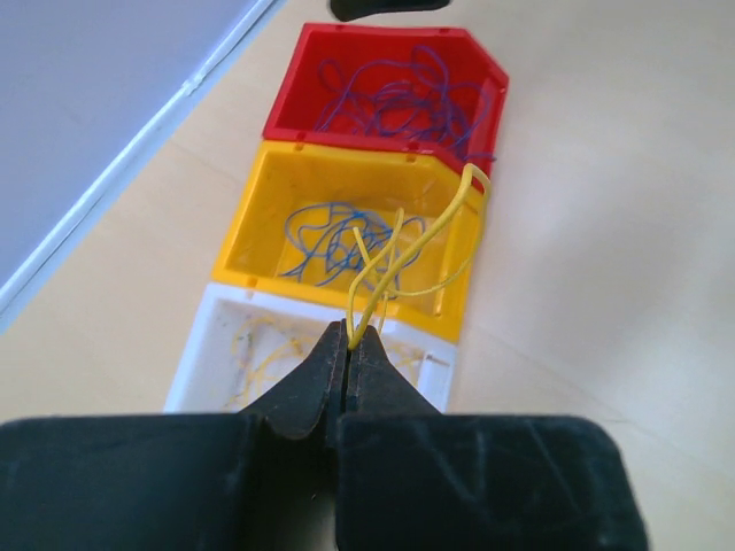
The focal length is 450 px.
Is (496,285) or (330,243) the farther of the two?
(330,243)

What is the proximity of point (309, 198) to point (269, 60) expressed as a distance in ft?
0.624

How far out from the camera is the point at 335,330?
133 millimetres

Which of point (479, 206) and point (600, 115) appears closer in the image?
point (479, 206)

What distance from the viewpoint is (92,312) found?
0.419m

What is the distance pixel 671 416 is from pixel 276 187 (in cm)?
33.9

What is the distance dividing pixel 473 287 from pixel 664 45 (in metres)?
0.291

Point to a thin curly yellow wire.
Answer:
[391,270]

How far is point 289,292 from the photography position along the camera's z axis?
0.305 meters

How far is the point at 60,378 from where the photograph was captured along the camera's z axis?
1.322ft

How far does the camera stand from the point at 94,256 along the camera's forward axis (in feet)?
1.444

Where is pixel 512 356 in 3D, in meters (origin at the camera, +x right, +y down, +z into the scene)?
(0.109, 0.057, 0.343)

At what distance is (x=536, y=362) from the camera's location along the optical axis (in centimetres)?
33.8

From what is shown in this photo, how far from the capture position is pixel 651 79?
1.303ft

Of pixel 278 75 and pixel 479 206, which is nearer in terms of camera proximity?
pixel 479 206

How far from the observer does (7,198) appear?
0.408 m

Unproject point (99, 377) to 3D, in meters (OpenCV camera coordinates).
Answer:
(-0.242, 0.085, 0.396)

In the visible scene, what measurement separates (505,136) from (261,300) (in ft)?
0.863
